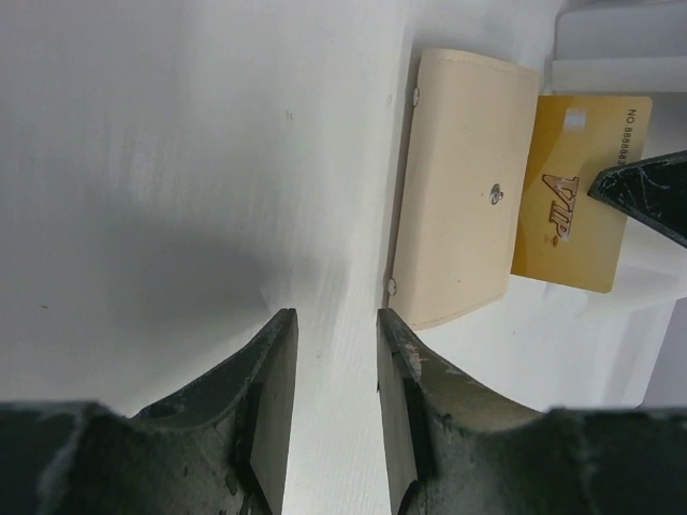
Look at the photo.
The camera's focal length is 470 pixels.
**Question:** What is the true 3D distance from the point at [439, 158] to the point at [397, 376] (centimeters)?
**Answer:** ~9.9 cm

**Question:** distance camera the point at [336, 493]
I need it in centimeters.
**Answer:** ~20.5 cm

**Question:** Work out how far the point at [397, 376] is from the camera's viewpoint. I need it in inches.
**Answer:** ~3.6 in

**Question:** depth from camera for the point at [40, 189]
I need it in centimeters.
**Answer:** ~9.9 cm

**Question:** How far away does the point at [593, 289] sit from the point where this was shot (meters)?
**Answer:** ~0.212 m

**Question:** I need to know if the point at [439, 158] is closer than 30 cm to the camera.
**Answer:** yes

